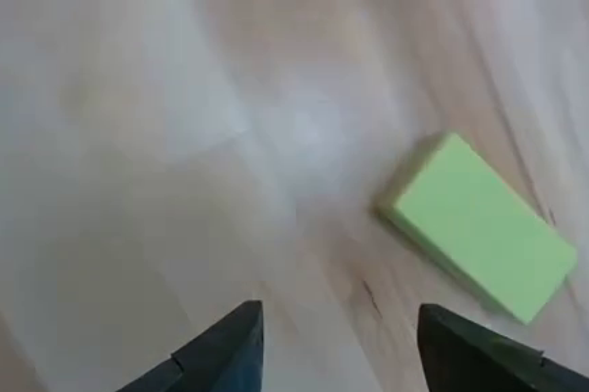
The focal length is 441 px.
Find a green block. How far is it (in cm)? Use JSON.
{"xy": [481, 225], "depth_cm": 13.6}
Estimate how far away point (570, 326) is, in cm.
16.0
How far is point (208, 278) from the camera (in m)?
0.13
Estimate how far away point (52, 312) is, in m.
0.12
